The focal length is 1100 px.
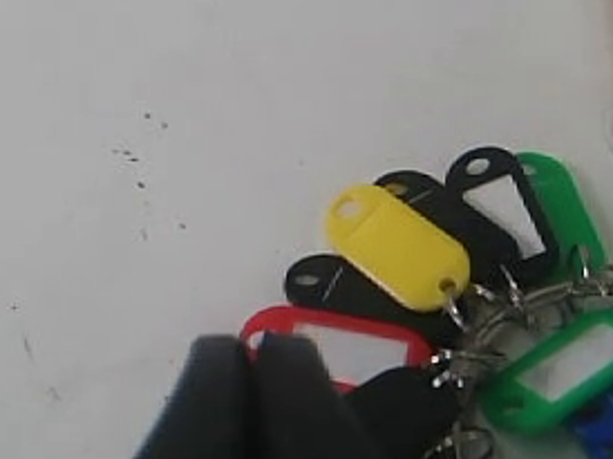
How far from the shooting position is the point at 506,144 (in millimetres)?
323

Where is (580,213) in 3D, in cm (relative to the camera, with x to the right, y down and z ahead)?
(7.3, -0.5, 30.0)

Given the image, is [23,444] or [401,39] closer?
[23,444]

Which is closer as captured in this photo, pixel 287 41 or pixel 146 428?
pixel 146 428

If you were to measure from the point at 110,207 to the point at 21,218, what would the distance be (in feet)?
0.083

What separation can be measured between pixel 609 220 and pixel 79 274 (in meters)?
0.143

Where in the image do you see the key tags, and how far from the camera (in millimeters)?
(576, 399), 259 millimeters

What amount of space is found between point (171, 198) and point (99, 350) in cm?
5.3

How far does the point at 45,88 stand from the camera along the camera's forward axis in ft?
1.117

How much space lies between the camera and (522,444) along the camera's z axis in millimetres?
262

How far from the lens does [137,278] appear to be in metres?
0.292

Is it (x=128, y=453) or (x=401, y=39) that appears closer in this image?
(x=128, y=453)

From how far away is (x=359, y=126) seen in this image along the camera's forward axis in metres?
0.329

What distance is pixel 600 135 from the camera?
12.82 inches

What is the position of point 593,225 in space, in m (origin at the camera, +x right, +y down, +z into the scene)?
(0.077, -0.002, 0.303)

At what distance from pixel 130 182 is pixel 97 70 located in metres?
0.051

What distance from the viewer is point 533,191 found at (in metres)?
0.300

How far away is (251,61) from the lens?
34.8 cm
